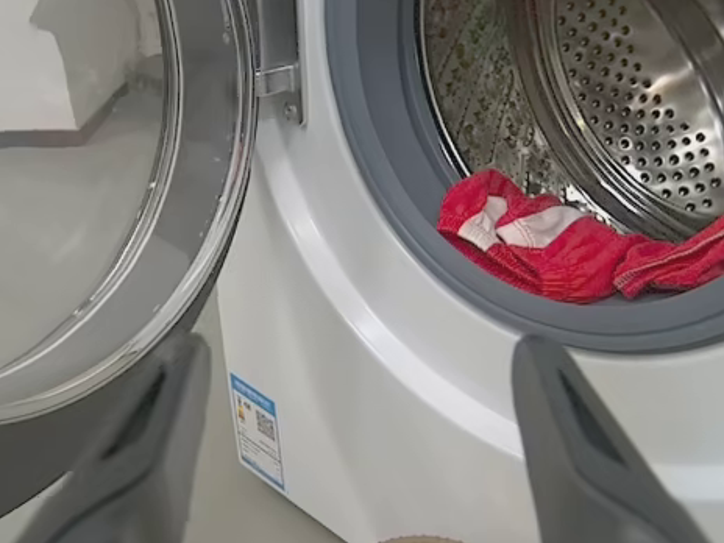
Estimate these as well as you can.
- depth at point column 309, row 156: 53.0 cm
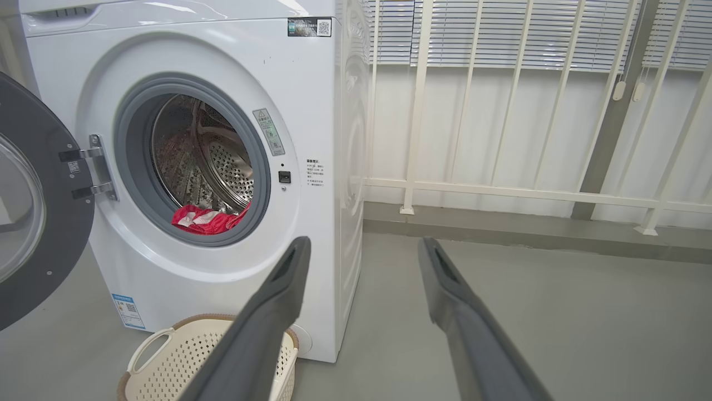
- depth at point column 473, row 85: 115.5 cm
